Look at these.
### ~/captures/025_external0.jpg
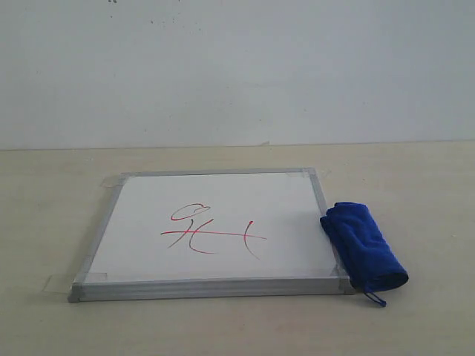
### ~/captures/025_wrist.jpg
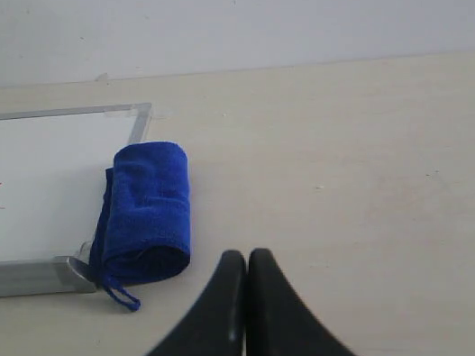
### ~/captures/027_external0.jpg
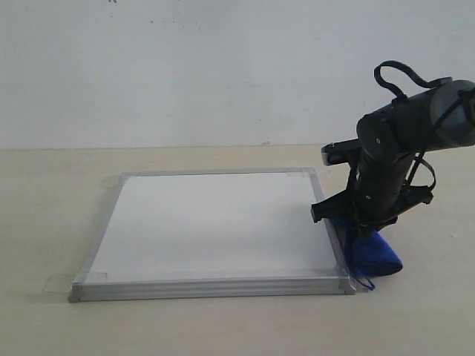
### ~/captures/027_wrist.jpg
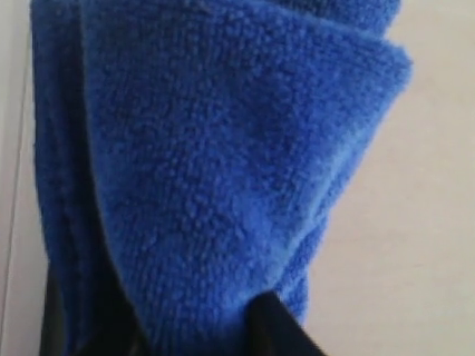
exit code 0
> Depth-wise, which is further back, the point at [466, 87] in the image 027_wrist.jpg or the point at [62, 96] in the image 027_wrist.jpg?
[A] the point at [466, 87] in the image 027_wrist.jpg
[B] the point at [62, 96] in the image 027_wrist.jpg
A
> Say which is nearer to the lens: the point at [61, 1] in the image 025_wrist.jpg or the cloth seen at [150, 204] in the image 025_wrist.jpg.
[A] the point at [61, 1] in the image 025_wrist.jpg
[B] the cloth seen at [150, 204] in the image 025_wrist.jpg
B
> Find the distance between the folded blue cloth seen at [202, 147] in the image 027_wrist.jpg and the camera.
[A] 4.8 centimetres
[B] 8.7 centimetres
B
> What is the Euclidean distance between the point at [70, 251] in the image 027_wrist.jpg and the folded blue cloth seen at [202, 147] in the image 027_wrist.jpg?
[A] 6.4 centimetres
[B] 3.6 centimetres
B
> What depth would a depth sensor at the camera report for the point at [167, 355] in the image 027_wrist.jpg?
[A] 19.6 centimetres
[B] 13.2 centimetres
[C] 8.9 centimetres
C
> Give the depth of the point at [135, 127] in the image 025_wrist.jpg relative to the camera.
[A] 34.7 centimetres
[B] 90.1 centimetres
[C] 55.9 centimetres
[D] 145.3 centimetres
C
